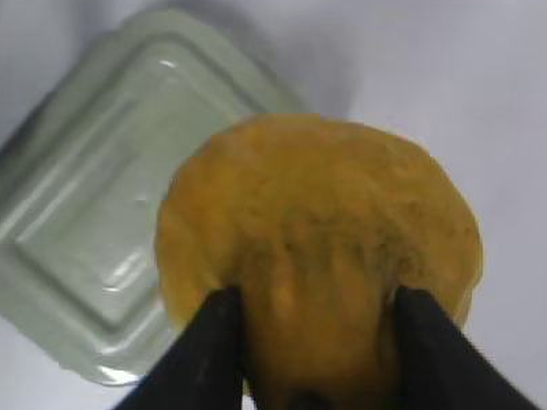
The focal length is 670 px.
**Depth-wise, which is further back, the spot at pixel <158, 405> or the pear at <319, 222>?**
Probably the pear at <319, 222>.

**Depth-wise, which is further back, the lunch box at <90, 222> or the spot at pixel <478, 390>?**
Probably the lunch box at <90, 222>.

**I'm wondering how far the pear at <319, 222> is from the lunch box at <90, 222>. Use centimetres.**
About 17.0 centimetres, straight-line.

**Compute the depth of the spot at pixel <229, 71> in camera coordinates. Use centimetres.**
Close to 26.5 centimetres.

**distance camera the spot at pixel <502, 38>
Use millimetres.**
320 millimetres from the camera.

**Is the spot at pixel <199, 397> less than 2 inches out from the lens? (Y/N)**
N

